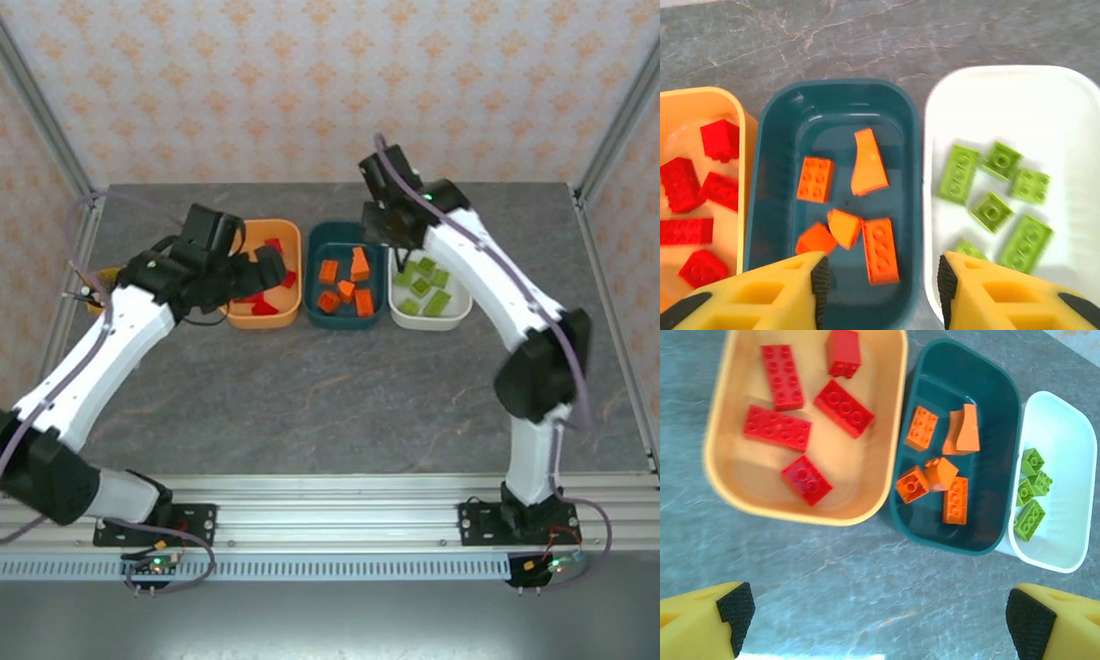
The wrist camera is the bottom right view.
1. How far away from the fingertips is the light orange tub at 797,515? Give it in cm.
15.7 centimeters
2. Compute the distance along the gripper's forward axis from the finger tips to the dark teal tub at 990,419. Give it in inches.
13.3 inches
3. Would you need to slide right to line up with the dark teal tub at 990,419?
yep
